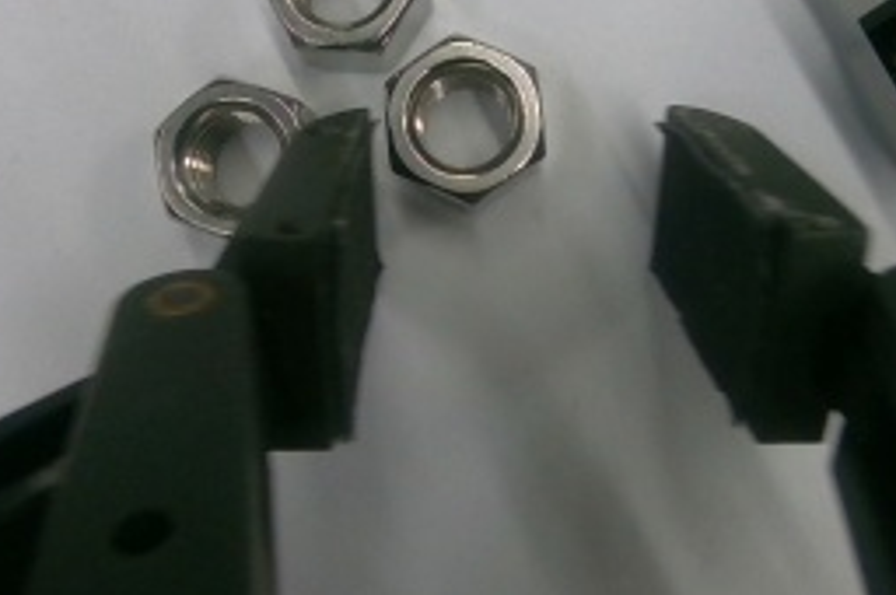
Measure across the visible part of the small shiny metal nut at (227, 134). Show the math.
Physical size: about 2.1 cm
Edges: (172, 214), (260, 88)
Size in pixels = sqrt((260 - 172)^2 + (214 - 88)^2) = 154 px
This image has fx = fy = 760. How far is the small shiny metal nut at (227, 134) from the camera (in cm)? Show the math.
Distance = focal length * physical size / size in pixels = 760 * 2.1 / 154 = 10.4 cm
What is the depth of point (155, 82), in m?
0.112
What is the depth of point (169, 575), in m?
0.044
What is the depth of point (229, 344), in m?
0.064
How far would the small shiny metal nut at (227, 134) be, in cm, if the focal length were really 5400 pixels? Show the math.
Distance = focal length * physical size / size in pixels = 5400 * 2.1 / 154 = 73.6 cm
